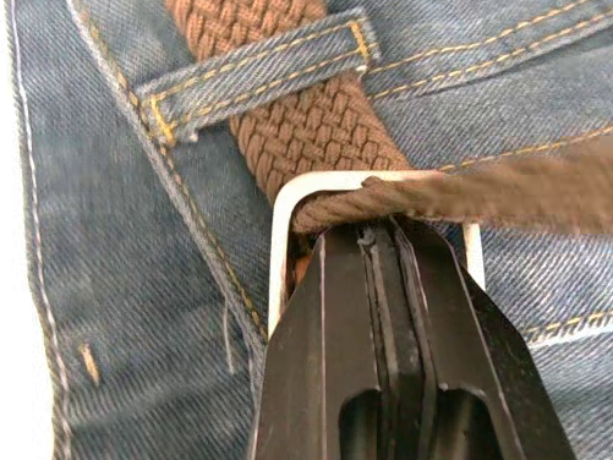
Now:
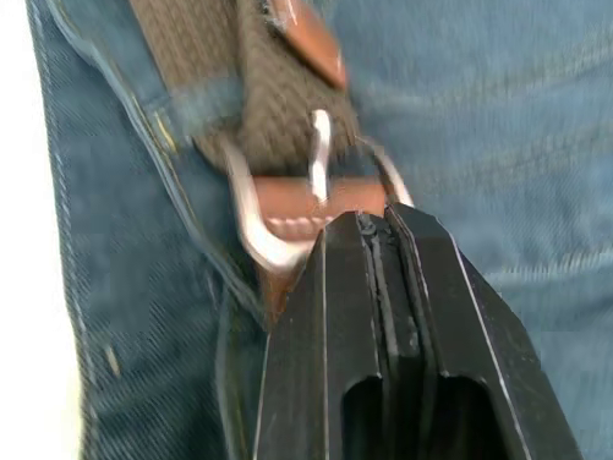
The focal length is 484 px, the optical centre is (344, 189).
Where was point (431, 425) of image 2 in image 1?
on the gripper
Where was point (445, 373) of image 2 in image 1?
on the gripper
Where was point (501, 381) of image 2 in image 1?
on the gripper
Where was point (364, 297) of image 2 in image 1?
on the gripper
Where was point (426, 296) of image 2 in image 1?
on the gripper
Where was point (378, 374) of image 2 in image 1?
on the gripper
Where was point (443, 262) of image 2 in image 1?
on the gripper
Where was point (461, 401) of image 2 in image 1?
on the gripper
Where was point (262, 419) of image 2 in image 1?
on the gripper
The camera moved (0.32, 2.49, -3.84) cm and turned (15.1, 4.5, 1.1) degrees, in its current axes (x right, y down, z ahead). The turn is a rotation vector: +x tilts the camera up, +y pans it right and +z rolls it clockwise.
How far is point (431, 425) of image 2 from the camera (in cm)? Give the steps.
Match in image 1: it moves with the camera, so can't triangulate
Estimated depth ≈ 5.8 cm
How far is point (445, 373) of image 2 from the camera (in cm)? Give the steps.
Match in image 1: it moves with the camera, so can't triangulate
Estimated depth ≈ 5.5 cm
